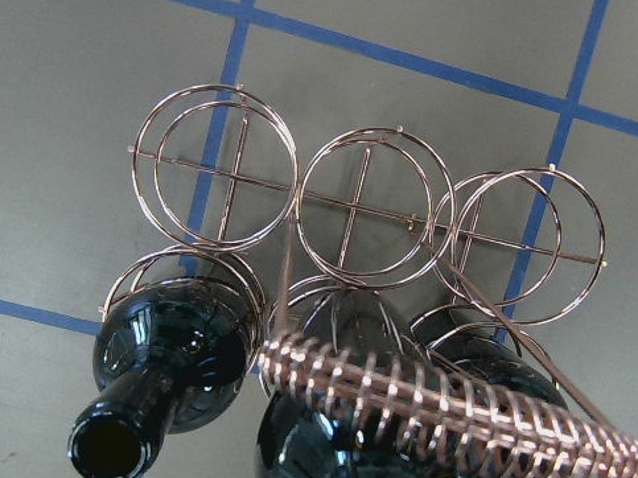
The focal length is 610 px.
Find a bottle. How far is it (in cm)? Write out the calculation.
Position in the image: (173, 346)
Edges: (93, 364), (232, 401)
Apparent size = √((232 - 93)² + (401 - 364)²) = 144 px
True size ≈ 6.7 cm
Distance from the camera = focal length × true size / apparent size = 610 × 6.7 / 144 = 28.4 cm
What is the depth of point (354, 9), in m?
0.415
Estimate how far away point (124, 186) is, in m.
0.426
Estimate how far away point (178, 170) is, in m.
0.426
